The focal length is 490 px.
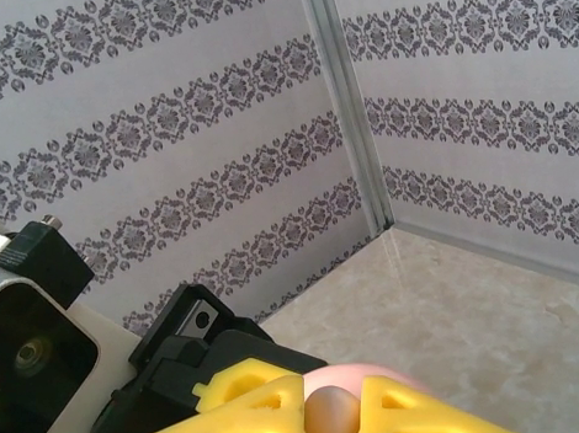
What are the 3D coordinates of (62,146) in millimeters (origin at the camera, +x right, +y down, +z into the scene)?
(-290, -89, 647)

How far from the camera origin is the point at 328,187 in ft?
2.92

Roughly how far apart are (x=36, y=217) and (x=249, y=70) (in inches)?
14.40

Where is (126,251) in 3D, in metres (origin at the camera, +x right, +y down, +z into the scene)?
(-0.234, 0.051, 0.720)

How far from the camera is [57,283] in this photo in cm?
13.3

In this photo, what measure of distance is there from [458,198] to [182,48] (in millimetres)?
481

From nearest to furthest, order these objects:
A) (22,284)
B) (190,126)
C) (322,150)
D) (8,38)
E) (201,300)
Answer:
(22,284)
(201,300)
(8,38)
(190,126)
(322,150)

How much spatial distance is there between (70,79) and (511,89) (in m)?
0.56

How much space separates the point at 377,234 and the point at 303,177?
0.699ft

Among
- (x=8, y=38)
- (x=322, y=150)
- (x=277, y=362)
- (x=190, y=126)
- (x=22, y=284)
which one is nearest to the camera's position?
(x=22, y=284)

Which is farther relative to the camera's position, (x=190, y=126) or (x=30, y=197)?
(x=190, y=126)

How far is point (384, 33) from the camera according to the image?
730mm

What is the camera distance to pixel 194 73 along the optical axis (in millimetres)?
717

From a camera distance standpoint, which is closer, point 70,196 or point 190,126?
point 70,196

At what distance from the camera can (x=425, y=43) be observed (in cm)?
67.6

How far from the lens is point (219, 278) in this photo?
0.81 m

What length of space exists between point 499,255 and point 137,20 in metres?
0.63

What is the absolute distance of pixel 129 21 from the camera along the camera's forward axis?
2.157ft

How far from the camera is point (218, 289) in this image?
81.2 centimetres

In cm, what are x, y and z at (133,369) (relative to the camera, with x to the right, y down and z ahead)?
(-5.3, 5.2, 16.8)

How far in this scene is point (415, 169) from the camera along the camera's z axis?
82.8 cm

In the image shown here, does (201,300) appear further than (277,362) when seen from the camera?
Yes

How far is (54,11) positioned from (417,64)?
0.48 meters
